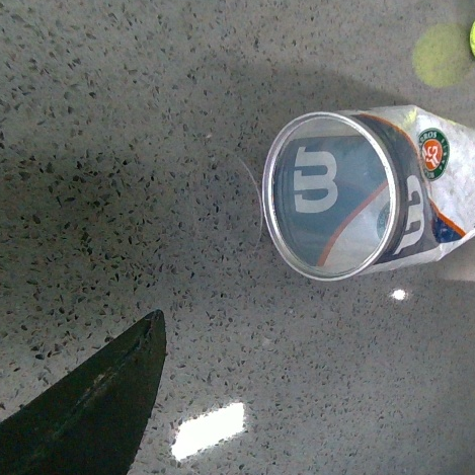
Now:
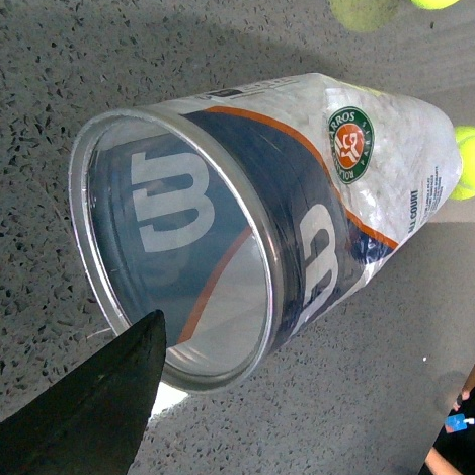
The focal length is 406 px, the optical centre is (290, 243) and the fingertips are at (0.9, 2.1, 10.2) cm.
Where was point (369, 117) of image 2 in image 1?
[446, 137]
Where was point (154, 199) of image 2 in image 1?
[305, 178]
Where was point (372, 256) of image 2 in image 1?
[445, 238]
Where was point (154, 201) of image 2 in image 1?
[305, 179]
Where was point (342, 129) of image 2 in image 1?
[428, 142]
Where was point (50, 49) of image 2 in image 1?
[260, 86]
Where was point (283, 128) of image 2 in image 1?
[398, 130]
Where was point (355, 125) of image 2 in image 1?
[437, 141]
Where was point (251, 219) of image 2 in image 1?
[386, 173]
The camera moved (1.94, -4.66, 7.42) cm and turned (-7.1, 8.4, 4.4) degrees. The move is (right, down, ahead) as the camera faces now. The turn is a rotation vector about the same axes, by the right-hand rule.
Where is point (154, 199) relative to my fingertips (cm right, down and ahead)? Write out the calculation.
In image 1: (305, 178)
Lens distortion: small
Corrected for the turn = (305, 178) rotated by (7.1, -8.4, -4.4) degrees = (238, 126)
Shift in x = 238 - 154 = 84 px
Pixels from centre = 238 - 290 = -52 px
Depth = (focal length * move right - pixels from centre * move ahead) / shift = (406 * 1.94 - (-52) * 7.42) / 84 = (787.64 - (-385.84)) / 84 = 1173.48 / 84 = 14.0 cm
Right of the camera = (x - centre x) * depth / focal length = (154 - 290) * 14.0 / 406 = -4.7 cm
Down from the camera = (y - centre y) * depth / focal length = (199 - 243) * 14.0 / 406 = -1.5 cm
From the fingertips = (right, down, depth) - fingertips = (-4.7, -1.5, 14.0) - (0.9, 2.1, 10.2) = (-5.6, -3.6, 3.8) cm
If I closed now, would that point be between the fingertips? no
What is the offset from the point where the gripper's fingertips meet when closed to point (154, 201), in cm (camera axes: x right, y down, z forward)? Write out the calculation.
In image 1: (305, 179)
Lens distortion: small
Corrected for the turn = (305, 179) rotated by (7.1, -8.4, -4.4) degrees = (238, 127)
Shift in x = 238 - 154 = 84 px
Pixels from centre = 238 - 290 = -52 px
Depth = (focal length * move right - pixels from centre * move ahead) / shift = (406 * 1.94 - (-52) * 7.42) / 84 = (787.64 - (-385.84)) / 84 = 1173.48 / 84 = 14.0 cm
Right of the camera = (x - centre x) * depth / focal length = (154 - 290) * 14.0 / 406 = -4.7 cm
Down from the camera = (y - centre y) * depth / focal length = (201 - 243) * 14.0 / 406 = -1.4 cm
From the fingertips = (right, down, depth) - fingertips = (-4.7, -1.4, 14.0) - (0.9, 2.1, 10.2) = (-5.6, -3.5, 3.8) cm
If I closed now, would that point be between the fingertips? no
